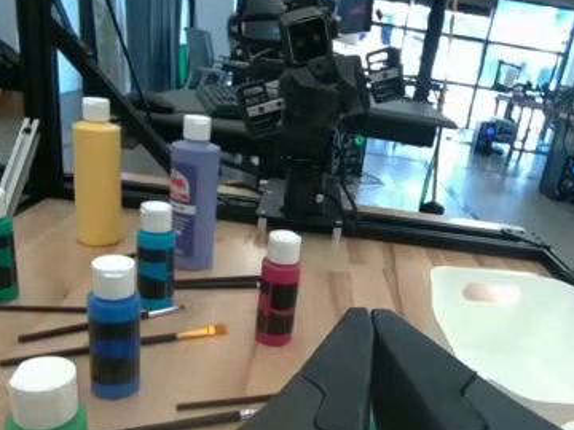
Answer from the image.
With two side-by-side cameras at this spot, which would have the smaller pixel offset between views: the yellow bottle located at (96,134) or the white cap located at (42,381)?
The yellow bottle
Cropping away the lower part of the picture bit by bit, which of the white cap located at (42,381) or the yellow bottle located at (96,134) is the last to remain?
The yellow bottle
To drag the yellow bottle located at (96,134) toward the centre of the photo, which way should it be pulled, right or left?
Right
